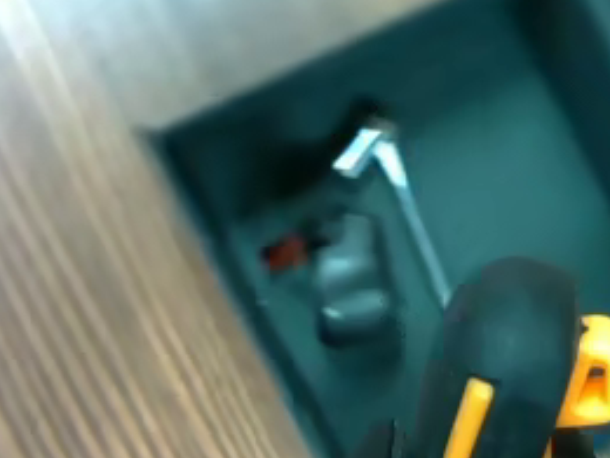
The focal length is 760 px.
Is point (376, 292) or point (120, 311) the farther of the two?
point (120, 311)

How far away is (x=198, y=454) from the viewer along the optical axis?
1.209 feet

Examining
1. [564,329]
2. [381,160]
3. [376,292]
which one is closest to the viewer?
[564,329]

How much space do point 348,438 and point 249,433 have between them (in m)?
0.045

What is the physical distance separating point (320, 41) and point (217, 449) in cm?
19.4

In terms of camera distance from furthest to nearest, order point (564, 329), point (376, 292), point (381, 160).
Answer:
point (381, 160) → point (376, 292) → point (564, 329)

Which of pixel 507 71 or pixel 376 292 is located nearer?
pixel 376 292

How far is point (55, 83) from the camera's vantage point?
36.6cm

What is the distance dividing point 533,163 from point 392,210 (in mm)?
75

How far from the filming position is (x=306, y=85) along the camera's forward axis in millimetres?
365

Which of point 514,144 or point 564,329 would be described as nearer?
point 564,329

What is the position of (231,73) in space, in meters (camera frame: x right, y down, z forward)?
(-0.033, -0.072, 0.366)

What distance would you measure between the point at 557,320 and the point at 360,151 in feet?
0.926

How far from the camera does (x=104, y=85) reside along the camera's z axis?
1.200ft

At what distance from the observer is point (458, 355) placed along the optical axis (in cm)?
7.4

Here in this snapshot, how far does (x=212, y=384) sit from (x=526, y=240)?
16.2 cm

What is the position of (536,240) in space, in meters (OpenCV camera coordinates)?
(0.115, 0.006, 0.367)

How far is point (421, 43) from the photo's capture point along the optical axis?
0.364 meters

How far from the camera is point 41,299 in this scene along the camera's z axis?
36.7 cm

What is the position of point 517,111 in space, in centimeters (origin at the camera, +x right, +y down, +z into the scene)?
(10.5, -5.8, 36.6)

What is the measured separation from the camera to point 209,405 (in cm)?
36.8

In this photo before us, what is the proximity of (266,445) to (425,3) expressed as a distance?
0.222 meters

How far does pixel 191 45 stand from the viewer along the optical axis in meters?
0.365
